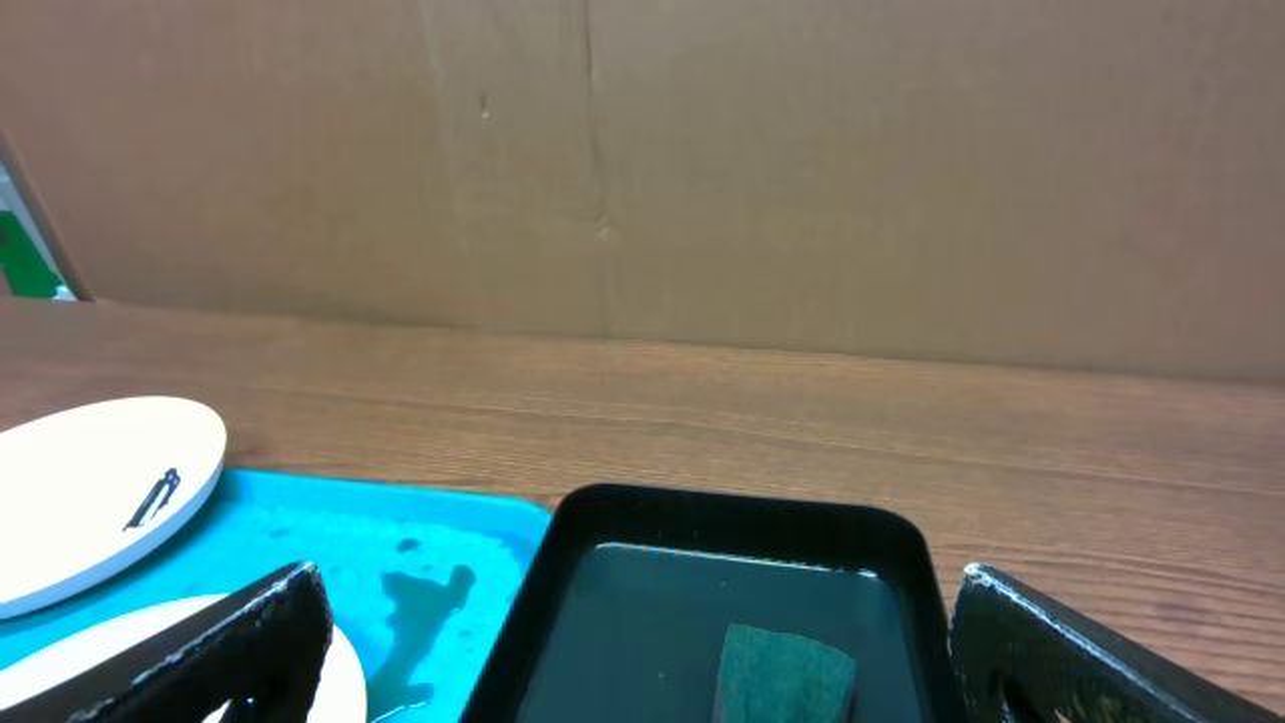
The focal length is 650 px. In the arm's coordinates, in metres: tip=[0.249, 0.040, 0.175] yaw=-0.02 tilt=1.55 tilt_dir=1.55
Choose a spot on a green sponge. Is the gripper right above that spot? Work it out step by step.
Green sponge: at (788, 679)
Where the gripper would land: below the image
Offset right in the image: about 0.058 m
Offset up in the image: about 0.110 m
Image right, in the arm's axes = (cos(yaw), sin(yaw)) = (cos(-0.02), sin(-0.02)) = (1.000, -0.020)
Image up, in the arm's axes = (-sin(yaw), cos(yaw)) = (0.020, 1.000)
Move = offset right * image right + offset up * image up = 0.058 * (1.000, -0.020) + 0.110 * (0.020, 1.000) = (0.060, 0.109) m
Target = tip + move = (0.249, 0.040) + (0.060, 0.109) = (0.309, 0.149) m
Distance to move = sqrt(0.060^2 + 0.109^2) = 0.124 m
Lined up (within 0.02 m)? 0.124 >= 0.02, so no
